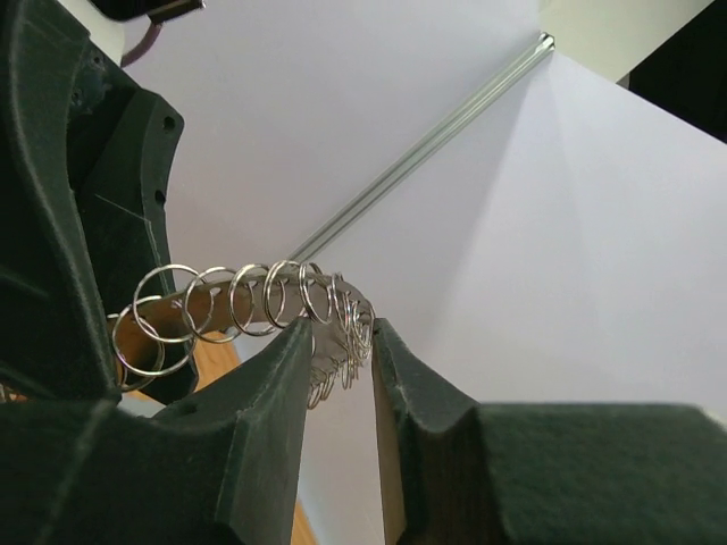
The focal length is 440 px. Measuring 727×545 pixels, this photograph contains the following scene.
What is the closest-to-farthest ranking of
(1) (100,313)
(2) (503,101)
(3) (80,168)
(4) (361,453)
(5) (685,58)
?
(1) (100,313)
(3) (80,168)
(4) (361,453)
(2) (503,101)
(5) (685,58)

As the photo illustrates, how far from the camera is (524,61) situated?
890mm

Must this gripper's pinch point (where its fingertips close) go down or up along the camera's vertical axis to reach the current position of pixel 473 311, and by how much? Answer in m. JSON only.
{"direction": "down", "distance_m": 0.055}

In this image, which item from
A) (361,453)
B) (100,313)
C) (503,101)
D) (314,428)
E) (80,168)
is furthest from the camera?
(503,101)

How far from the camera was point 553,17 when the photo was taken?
1083mm

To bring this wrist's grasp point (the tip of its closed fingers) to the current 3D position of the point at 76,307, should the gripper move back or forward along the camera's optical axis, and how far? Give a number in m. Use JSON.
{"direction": "back", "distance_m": 0.034}

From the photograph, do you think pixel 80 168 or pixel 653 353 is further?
pixel 653 353

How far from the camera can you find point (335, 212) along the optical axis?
981 mm

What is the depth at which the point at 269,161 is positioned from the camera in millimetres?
805

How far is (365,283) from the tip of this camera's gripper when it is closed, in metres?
0.757

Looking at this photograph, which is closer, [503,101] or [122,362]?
[122,362]

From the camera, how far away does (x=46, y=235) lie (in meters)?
0.118

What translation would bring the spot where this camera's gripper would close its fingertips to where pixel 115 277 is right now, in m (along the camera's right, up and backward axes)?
(-0.082, 0.017, -0.009)

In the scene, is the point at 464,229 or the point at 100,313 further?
the point at 464,229

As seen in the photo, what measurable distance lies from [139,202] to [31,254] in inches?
1.97

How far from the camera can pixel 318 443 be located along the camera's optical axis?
81.6cm

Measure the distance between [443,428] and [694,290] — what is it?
2.509 feet

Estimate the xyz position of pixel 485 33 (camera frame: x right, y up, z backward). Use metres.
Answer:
(0.246, 0.463, -0.859)

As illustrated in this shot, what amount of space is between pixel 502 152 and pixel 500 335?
36.8 cm

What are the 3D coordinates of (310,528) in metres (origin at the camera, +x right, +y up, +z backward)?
(-0.083, -0.433, -0.733)

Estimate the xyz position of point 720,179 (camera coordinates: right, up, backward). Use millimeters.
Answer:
(552, 137, -670)

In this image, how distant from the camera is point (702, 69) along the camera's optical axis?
6.724 ft

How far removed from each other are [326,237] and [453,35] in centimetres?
47.2

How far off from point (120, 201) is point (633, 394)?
2.283ft

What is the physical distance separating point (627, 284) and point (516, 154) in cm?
32.2

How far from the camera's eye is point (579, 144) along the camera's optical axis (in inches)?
31.60

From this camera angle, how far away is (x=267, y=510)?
77mm
